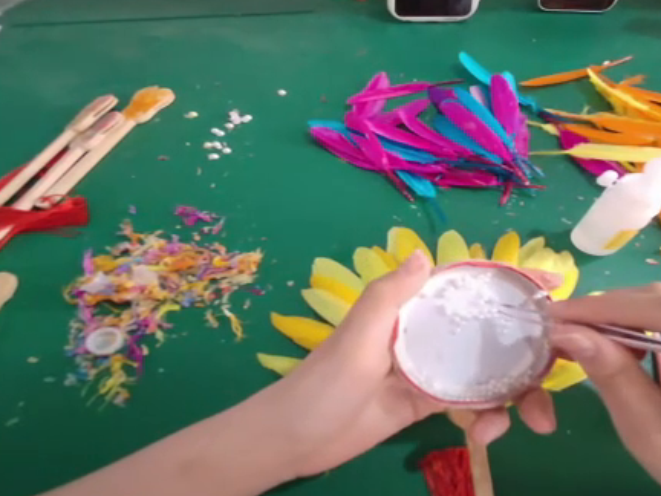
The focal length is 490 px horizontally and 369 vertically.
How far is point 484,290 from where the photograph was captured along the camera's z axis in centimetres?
19.7

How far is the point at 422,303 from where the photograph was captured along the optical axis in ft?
0.64

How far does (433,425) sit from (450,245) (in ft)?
0.42

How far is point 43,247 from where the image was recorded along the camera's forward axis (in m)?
0.34

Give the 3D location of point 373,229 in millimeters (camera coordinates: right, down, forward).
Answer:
(28, -15, 310)

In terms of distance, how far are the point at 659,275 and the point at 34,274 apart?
0.37 metres

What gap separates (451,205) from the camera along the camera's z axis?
0.31 m

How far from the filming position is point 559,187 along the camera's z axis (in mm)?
311

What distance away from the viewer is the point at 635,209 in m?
0.23

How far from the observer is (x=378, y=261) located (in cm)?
29.4

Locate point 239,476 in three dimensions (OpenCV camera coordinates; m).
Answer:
(-0.030, 0.105, 0.187)

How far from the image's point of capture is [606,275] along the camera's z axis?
273 millimetres

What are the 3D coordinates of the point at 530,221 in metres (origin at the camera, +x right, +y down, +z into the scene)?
(0.127, -0.022, 0.299)

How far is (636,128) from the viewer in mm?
324
